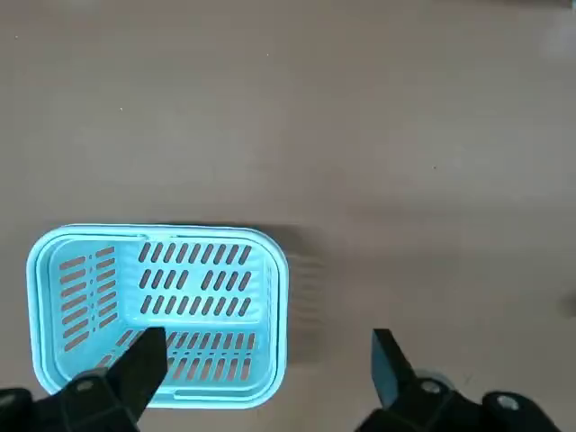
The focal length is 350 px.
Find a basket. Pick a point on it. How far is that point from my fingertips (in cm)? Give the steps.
Where the fingertips would meet: pixel (271, 334), depth ≈ 15.6 cm
Basket: pixel (281, 314), depth ≈ 43.4 cm
Ahead = object depth − fingertip depth = 43.4 − 15.6 = 27.8 cm
Right of the fingertips ≈ -0.2 cm
Down from the fingertips ≈ 6.6 cm
Straight-line distance = √(ahead² + right² + down²) = √(27.8² + (-0.2)² + 6.6²) = 28.6 cm
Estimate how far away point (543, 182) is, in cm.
59.2
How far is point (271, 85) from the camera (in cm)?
57.2
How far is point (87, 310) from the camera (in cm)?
51.8
